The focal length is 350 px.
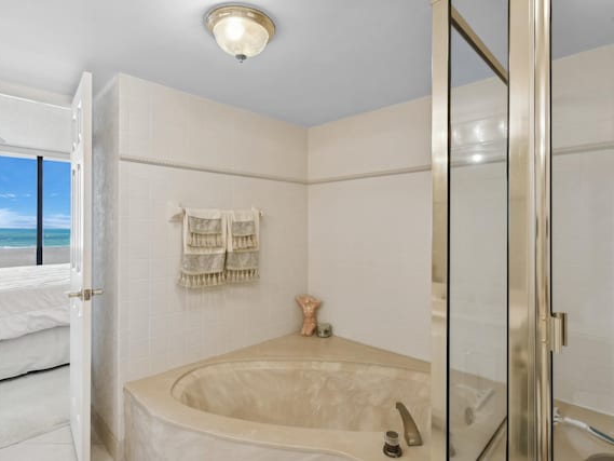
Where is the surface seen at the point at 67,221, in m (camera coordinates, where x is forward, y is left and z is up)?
(6.26, 4.31, 0.16)

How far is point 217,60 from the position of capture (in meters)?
1.84

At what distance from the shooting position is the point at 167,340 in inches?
85.8

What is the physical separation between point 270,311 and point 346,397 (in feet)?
2.81

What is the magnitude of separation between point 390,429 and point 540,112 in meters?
1.97

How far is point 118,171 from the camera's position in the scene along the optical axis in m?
1.99

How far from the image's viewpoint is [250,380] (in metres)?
2.34

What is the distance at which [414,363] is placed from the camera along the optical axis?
2328 millimetres

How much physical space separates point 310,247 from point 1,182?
5697 millimetres

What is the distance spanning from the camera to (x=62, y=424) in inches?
93.2

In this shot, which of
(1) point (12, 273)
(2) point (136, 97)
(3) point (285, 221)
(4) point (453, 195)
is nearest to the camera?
(4) point (453, 195)

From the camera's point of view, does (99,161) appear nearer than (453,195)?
No

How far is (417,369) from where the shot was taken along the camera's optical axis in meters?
2.22

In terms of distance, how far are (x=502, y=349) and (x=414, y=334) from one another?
1464 mm

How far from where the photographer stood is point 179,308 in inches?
88.2

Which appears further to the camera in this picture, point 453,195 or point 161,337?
point 161,337

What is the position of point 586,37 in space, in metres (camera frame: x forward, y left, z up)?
(0.94, -0.74, 0.51)

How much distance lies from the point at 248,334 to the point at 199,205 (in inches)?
40.4

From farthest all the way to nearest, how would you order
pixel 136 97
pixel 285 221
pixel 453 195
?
pixel 285 221 > pixel 136 97 > pixel 453 195

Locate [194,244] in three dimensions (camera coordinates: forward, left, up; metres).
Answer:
(2.22, 0.71, -0.09)

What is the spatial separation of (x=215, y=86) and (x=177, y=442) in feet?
6.44

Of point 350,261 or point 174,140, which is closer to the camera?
point 174,140

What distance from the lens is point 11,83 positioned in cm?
207
